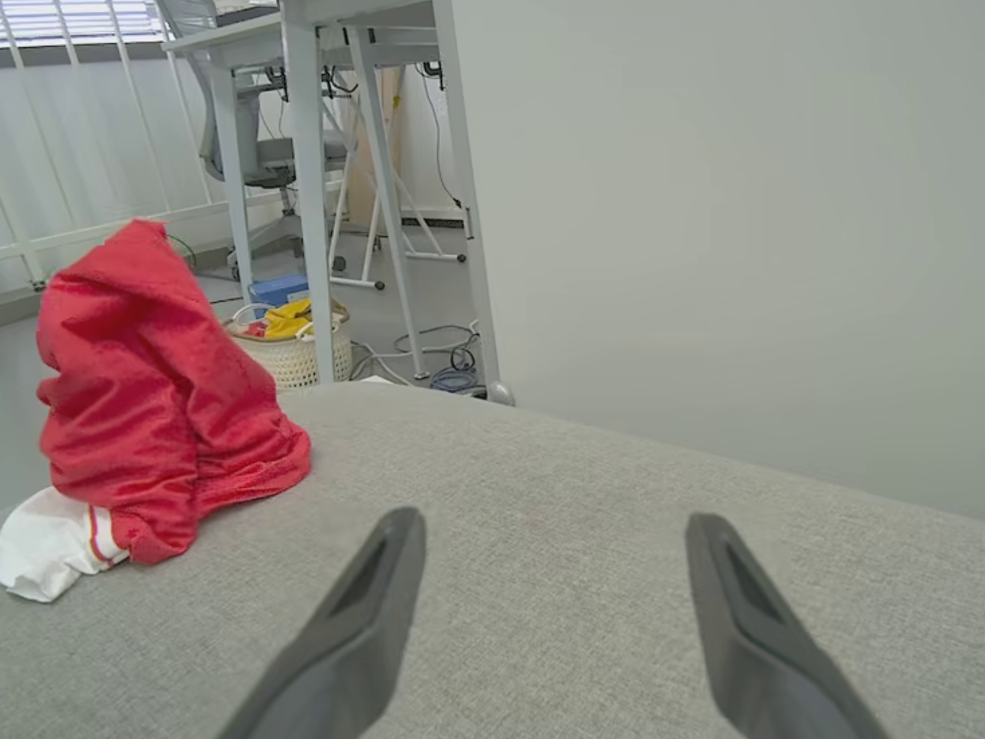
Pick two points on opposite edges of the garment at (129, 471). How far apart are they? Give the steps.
Physical size ≈ 15.0 cm
Endpoints: (37, 322), (180, 554)
Apparent size = √((180 − 37)² + (554 − 322)²) = 273 px
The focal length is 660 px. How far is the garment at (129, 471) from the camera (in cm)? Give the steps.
Distance = focal length × physical size ÷ apparent size = 660 × 15.0 ÷ 273 = 36.3 cm
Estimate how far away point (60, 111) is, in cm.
262.2
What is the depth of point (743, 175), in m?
0.528
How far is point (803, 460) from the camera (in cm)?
60.6
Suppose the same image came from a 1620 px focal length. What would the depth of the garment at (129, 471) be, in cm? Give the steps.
Distance = focal length × physical size ÷ apparent size = 1620 × 15.0 ÷ 273 = 89.0 cm
